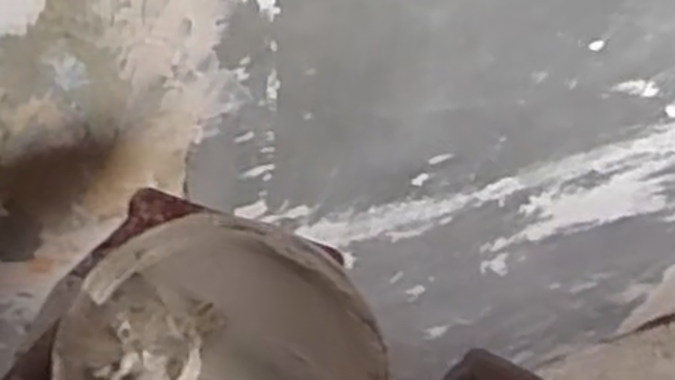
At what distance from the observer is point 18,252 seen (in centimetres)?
73.6

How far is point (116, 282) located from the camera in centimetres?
54.1

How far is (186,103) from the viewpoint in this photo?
25.06 inches

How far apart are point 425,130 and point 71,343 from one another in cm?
39.9

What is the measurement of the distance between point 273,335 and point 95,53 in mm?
192

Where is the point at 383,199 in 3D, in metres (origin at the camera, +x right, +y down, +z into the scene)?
(0.040, 0.009, 0.924)

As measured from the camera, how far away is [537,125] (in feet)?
3.002

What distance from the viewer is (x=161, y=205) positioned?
1.972ft

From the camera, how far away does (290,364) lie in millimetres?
532

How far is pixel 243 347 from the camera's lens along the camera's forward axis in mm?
537

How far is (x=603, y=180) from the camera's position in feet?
3.587

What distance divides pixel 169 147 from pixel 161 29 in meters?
0.149

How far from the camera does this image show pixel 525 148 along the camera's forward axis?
948mm

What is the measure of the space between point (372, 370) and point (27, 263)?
346mm

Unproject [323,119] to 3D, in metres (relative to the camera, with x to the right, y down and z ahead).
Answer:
(-0.012, -0.053, 0.737)

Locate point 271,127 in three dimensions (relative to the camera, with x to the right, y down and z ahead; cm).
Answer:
(-4.9, -4.6, 71.5)
